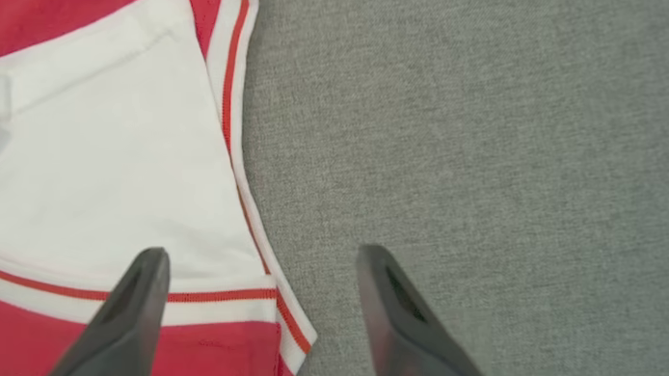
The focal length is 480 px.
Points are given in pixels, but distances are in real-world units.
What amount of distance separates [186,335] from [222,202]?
0.051 m

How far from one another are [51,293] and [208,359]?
65 mm

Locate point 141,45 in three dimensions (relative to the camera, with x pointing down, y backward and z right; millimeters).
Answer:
(-56, -179, -75)

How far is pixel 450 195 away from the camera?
180mm

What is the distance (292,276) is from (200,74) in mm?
84

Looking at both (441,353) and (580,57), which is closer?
(441,353)

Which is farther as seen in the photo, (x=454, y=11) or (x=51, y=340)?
(x=454, y=11)

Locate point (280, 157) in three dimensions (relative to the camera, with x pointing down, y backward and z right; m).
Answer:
(-0.011, -0.181, -0.021)

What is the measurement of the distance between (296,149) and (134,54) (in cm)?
7.4

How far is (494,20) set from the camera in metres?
0.191

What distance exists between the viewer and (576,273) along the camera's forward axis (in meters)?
0.177

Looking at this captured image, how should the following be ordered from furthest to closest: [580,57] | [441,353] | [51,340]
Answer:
[580,57] → [51,340] → [441,353]

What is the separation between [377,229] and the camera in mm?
178

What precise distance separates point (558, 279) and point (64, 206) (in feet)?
0.596

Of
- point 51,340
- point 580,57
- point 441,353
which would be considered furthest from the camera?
point 580,57

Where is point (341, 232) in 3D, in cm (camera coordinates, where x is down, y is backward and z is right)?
(1.7, -17.8, 0.2)

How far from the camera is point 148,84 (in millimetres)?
178

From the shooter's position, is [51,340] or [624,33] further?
[624,33]

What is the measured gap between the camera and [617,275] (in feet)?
0.581

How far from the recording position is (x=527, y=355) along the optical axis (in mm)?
174

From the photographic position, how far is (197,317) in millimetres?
167

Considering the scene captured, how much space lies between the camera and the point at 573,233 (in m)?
0.179
